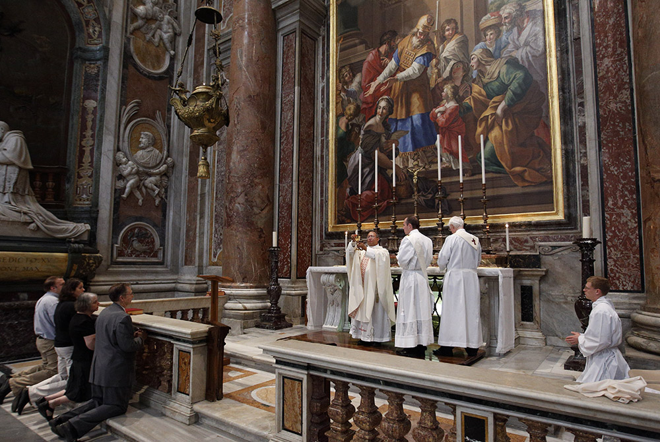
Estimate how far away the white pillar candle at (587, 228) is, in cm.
452.3
